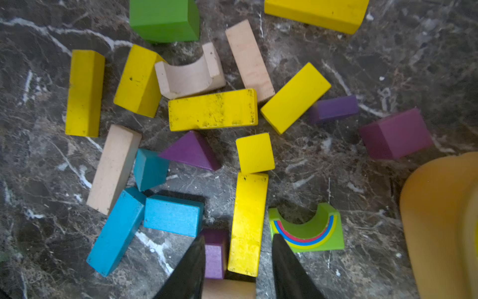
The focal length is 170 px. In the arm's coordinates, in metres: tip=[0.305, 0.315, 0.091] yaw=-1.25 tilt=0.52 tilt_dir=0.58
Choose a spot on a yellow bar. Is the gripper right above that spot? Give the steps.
Yellow bar: at (248, 222)
Spot straight below the gripper: (248, 207)
Error right in the image ~ 0.000 m
Error up in the image ~ -0.014 m
Image right, in the arm's axes = (cos(yaw), sin(yaw)) = (cos(-1.25), sin(-1.25)) = (0.315, -0.949)
Image up, in the arm's axes = (-sin(yaw), cos(yaw)) = (0.949, 0.315)
Move = error right * image right + error up * image up = 0.000 * (0.315, -0.949) + (-0.014) * (0.949, 0.315) = (-0.013, -0.004) m
Target = tip + move = (0.305, 0.315) + (-0.013, -0.004) = (0.292, 0.311) m
Length of the move = sqrt((-0.013)**2 + (-0.004)**2) = 0.014 m
Lined up (within 0.02 m)? 0.014 < 0.02, so yes
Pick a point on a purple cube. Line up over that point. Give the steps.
Purple cube: at (215, 252)
Spot straight below the gripper: (248, 207)
Error right in the image ~ -0.028 m
Error up in the image ~ -0.035 m
Image right, in the arm's axes = (cos(yaw), sin(yaw)) = (cos(-1.25), sin(-1.25)) = (0.315, -0.949)
Image up, in the arm's axes = (-sin(yaw), cos(yaw)) = (0.949, 0.315)
Move = error right * image right + error up * image up = -0.028 * (0.315, -0.949) + (-0.035) * (0.949, 0.315) = (-0.042, 0.016) m
Target = tip + move = (0.305, 0.315) + (-0.042, 0.016) = (0.263, 0.331) m
Length of the move = sqrt((-0.042)**2 + 0.016**2) = 0.045 m
Lined up before moving (within 0.02 m)? 0.045 >= 0.02, so no
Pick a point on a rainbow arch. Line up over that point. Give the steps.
Rainbow arch: at (308, 232)
Spot straight below the gripper: (248, 207)
Error right in the image ~ 0.052 m
Error up in the image ~ -0.017 m
Image right, in the arm's axes = (cos(yaw), sin(yaw)) = (cos(-1.25), sin(-1.25)) = (0.315, -0.949)
Image up, in the arm's axes = (-sin(yaw), cos(yaw)) = (0.949, 0.315)
Move = error right * image right + error up * image up = 0.052 * (0.315, -0.949) + (-0.017) * (0.949, 0.315) = (0.000, -0.055) m
Target = tip + move = (0.305, 0.315) + (0.000, -0.055) = (0.305, 0.260) m
Length of the move = sqrt(0.000**2 + (-0.055)**2) = 0.055 m
Lined up before moving (within 0.02 m)? 0.055 >= 0.02, so no
